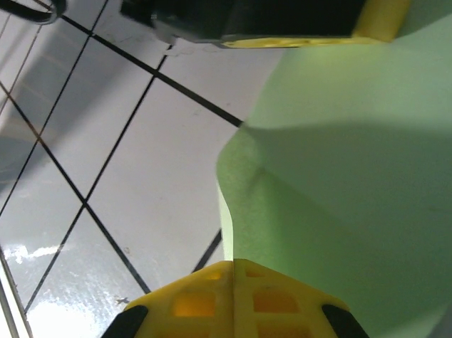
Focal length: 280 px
Operator: Depth of the spot at pixel (263, 259) from the viewer in meters? Number only.
Robot: 0.117
Operator: Which is nearer to us in this shot, the spot at pixel (190, 192) or the spot at pixel (306, 210)?
Robot: spot at pixel (306, 210)
Operator: From this vantage point, how far off is the sheet seen at (355, 176) in meters? Number only.
Robot: 0.106
Operator: In this picture, how far from the camera is the spot at pixel (242, 235) in meters? Number only.
Robot: 0.124
Operator: How much is the distance from the sheet seen at (355, 176) to the spot at pixel (242, 235) in meters? Number only.
Robot: 0.052
Operator: The spot at pixel (90, 40) — depth in meters? Number only.
Robot: 0.230
Operator: is the spot at pixel (281, 162) closer than 0.058 meters to the camera
Robot: No
Operator: Depth reading at the spot at pixel (275, 92) in meters? Number only.
Robot: 0.130
